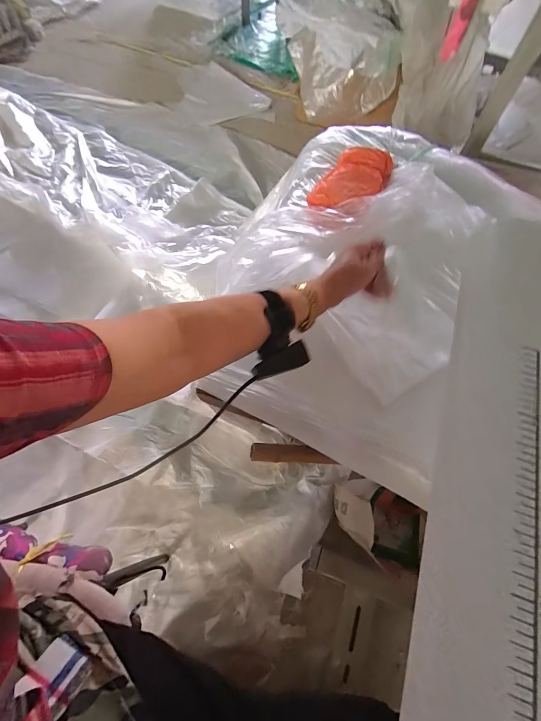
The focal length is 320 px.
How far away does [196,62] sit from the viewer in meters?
1.654

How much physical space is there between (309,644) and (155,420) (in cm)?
61.6

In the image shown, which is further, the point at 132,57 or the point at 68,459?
the point at 132,57

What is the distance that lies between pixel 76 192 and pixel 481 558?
1546mm

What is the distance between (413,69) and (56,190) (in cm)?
134.9

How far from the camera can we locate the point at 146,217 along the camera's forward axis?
1.080 metres

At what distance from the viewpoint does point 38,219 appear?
1.164 metres

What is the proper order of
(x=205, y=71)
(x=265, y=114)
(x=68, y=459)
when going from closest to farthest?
1. (x=68, y=459)
2. (x=265, y=114)
3. (x=205, y=71)

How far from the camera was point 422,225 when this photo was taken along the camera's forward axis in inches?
23.42

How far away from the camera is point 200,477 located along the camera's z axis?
817mm

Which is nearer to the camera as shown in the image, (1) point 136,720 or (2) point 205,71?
(1) point 136,720

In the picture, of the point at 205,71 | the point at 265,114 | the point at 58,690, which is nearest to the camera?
the point at 58,690

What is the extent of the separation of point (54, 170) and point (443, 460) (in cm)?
162.2

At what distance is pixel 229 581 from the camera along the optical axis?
0.711 m

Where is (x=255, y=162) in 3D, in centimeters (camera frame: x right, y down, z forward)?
(-6.5, -87.1, 140.4)

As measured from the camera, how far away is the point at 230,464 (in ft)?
2.704

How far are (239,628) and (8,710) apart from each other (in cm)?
62.6

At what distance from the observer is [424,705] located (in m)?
0.162

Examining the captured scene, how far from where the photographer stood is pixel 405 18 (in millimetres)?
1060

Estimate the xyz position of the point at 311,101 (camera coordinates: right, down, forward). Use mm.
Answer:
(165, -1034, 1274)

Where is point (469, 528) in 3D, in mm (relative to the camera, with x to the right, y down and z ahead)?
(117, 99, 189)

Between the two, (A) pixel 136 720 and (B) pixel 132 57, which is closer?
(A) pixel 136 720

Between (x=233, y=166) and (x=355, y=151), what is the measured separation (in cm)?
75.6
